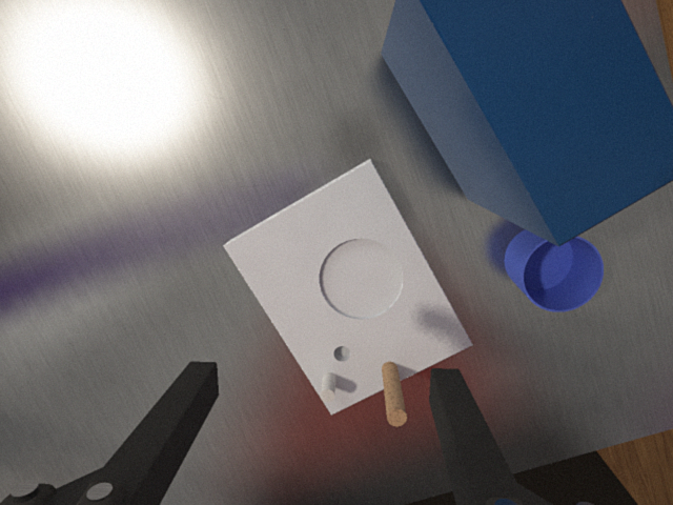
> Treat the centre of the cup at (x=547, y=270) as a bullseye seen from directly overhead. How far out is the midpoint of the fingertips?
128 mm
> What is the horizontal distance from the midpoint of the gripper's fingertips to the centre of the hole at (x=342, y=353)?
59 mm
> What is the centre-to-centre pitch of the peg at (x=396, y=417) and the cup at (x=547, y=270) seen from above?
118 mm
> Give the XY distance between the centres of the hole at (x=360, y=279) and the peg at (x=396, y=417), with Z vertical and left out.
63 mm
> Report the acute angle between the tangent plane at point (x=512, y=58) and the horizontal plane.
0°
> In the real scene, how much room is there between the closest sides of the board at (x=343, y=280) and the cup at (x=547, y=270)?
41 mm
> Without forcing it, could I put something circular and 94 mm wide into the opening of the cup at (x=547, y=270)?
no
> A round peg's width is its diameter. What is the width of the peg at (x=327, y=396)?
9 mm
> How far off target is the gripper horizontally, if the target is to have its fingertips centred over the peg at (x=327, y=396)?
77 mm
